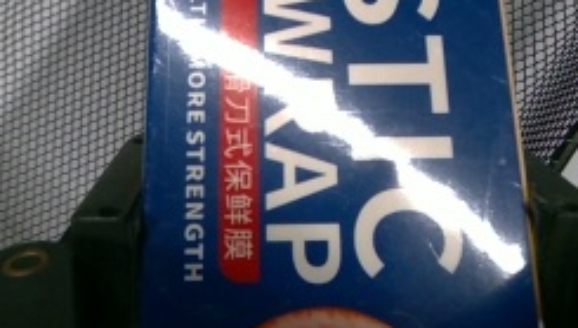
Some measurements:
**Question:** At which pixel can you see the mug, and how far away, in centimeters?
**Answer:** not found

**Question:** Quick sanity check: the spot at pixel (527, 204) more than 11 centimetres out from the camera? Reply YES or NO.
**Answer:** NO

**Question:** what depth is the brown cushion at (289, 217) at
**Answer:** brown cushion not found

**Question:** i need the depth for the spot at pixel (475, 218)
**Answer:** 7.3 centimetres

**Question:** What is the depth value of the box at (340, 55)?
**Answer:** 7.6 centimetres

